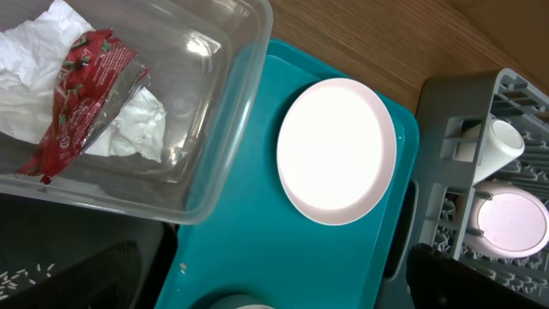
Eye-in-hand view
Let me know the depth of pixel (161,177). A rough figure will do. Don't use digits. Twenty-nine centimetres
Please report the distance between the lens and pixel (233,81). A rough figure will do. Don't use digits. Twenty-five centimetres
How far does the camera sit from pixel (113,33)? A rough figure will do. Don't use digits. Twenty-six centimetres
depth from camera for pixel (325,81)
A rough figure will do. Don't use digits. Thirty-four centimetres
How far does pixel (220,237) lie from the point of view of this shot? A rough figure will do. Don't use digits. Thirty-two centimetres
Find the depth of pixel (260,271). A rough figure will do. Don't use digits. Thirty-five centimetres
